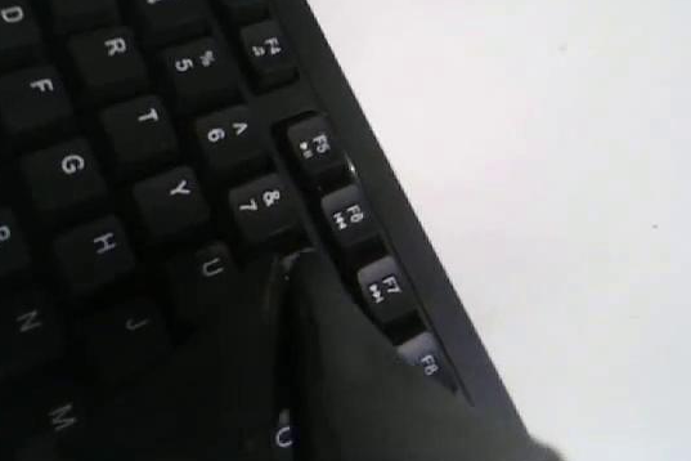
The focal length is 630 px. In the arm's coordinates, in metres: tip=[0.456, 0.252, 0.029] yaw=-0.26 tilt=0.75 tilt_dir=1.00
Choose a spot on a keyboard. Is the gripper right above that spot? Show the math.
Keyboard: at (115, 110)
Spot straight below the gripper: (255, 339)
Offset right in the picture ≈ -0.035 m
Offset up in the picture ≈ 0.051 m
Picture right, in the arm's axes = (cos(yaw), sin(yaw)) = (cos(-0.26), sin(-0.26)) = (0.966, -0.257)
Picture up, in the arm's axes = (-sin(yaw), cos(yaw)) = (0.257, 0.966)
Move = offset right × picture right + offset up × picture up = -0.035 × (0.966, -0.257) + 0.051 × (0.257, 0.966) = (-0.021, 0.058) m
Target = tip + move = (0.456, 0.252) + (-0.021, 0.058) = (0.435, 0.310) m
Length of the move = √((-0.021)² + 0.058²) = 0.062 m
Lined up (within 0.02 m)? 0.062 ≥ 0.02, so no
